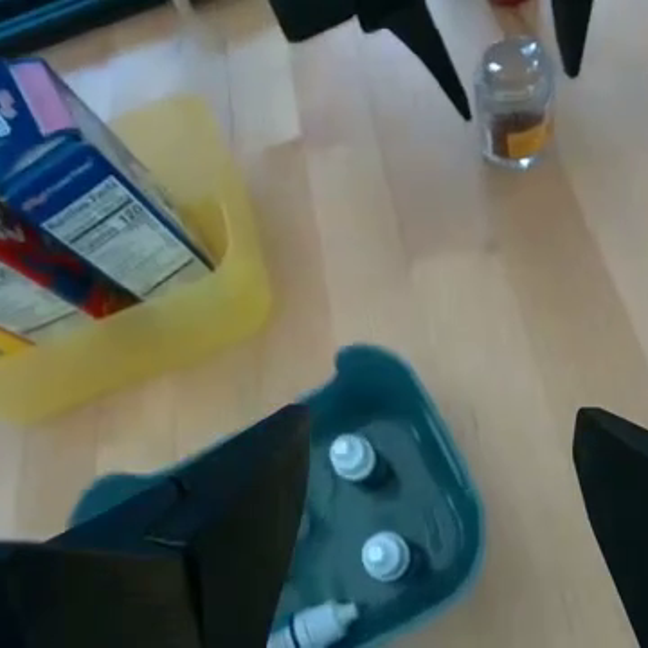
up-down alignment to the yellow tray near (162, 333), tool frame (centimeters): down 4.5
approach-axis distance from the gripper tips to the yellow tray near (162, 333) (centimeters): 17.3
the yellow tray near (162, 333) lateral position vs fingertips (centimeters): left 12.2
